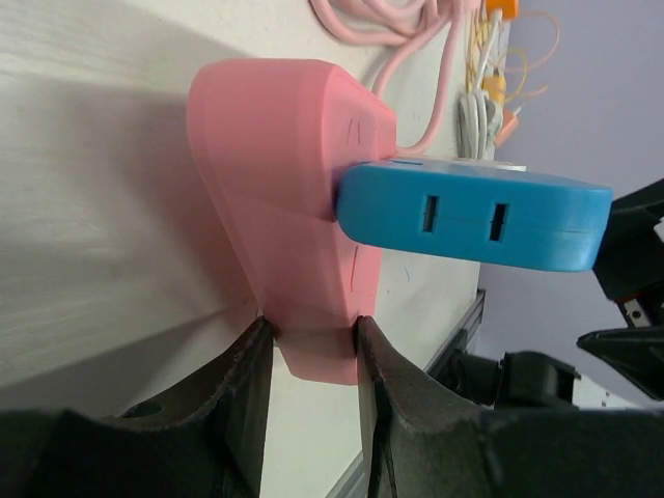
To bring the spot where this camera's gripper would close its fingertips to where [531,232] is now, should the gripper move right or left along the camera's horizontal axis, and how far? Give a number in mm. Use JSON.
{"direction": "right", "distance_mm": 46}

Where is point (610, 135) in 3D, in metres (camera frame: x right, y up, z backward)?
(0.466, 0.201, -0.685)

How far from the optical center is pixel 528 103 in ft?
2.406

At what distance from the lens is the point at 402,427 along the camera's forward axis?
0.065 m

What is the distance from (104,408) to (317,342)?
0.068 metres

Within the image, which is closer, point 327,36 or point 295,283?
point 295,283

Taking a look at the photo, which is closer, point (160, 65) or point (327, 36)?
point (160, 65)

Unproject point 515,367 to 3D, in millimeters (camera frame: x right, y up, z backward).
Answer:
(222, -146, -507)

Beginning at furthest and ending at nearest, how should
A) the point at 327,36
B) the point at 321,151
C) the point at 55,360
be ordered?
the point at 327,36
the point at 55,360
the point at 321,151

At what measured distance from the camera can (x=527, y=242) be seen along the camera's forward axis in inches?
3.09

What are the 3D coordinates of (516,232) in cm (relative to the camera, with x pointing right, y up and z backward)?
(3.5, 0.4, -7.8)

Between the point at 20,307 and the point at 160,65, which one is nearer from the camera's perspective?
the point at 20,307

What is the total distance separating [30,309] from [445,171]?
103 millimetres

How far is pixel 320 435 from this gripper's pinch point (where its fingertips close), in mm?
136

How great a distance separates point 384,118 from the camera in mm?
127

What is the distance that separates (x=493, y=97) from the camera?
53.1 centimetres

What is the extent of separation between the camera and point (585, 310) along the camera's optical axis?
742 mm

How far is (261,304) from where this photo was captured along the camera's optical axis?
0.424 feet

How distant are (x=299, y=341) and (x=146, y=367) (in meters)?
0.050

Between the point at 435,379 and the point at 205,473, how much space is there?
0.472 m

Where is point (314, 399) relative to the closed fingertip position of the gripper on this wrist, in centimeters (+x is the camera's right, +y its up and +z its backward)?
(-0.6, -6.3, -9.0)

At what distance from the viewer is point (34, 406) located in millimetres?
102

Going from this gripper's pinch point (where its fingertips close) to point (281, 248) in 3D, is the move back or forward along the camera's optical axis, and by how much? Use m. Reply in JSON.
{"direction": "back", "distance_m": 0.042}

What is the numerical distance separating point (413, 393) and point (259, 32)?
141 mm

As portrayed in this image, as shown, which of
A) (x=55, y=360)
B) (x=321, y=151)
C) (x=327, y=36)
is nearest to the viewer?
(x=321, y=151)

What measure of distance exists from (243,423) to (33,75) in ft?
0.303

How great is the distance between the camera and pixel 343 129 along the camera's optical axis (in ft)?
0.307
